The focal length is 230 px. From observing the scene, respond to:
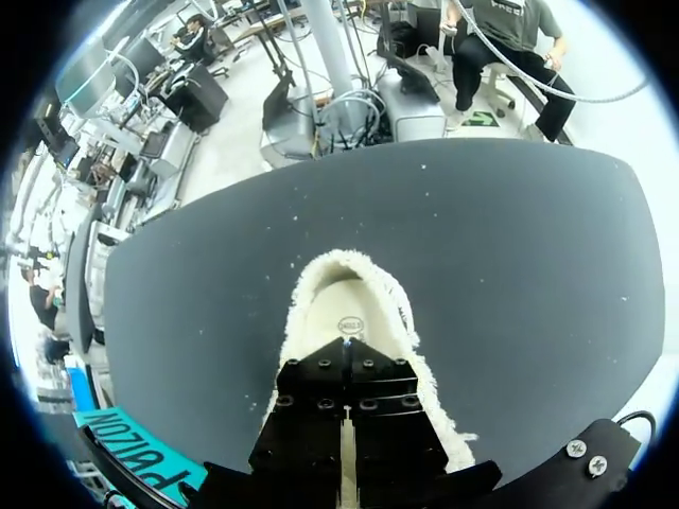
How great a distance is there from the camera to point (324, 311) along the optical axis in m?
0.126

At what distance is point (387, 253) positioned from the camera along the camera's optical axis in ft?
0.565

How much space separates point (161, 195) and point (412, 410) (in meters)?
2.043

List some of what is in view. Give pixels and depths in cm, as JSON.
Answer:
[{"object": "insole", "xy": [355, 302], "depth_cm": 12.5}]

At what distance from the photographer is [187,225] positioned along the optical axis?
0.232 metres

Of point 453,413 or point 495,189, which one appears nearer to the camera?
point 453,413

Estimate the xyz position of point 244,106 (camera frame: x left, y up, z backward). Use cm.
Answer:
(84.9, 129.4, -141.5)

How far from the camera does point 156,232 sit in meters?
0.251

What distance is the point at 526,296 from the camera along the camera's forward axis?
14.0 cm

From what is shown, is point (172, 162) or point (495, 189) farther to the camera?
point (172, 162)

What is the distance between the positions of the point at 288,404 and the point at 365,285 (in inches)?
2.93

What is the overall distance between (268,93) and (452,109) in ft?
4.601

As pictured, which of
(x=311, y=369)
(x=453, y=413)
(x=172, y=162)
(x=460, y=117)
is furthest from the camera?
(x=172, y=162)

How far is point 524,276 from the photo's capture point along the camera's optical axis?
0.470ft

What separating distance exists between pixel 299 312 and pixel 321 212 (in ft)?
0.324

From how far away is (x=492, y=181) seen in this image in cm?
16.5

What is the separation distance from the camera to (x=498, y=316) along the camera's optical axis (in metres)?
0.143

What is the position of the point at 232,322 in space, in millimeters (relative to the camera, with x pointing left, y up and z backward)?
(107, -59, -188)
